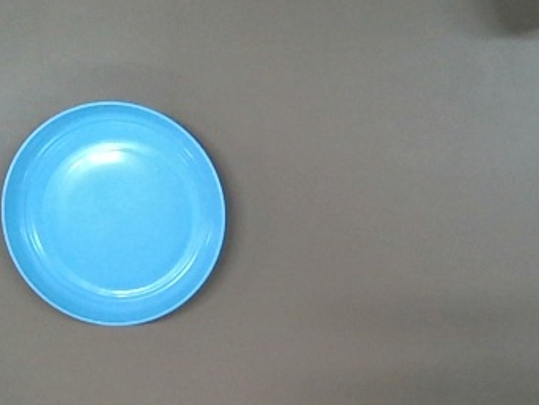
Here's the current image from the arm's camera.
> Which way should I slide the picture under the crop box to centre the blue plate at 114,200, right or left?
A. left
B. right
B.
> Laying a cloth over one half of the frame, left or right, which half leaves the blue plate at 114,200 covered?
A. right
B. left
B.
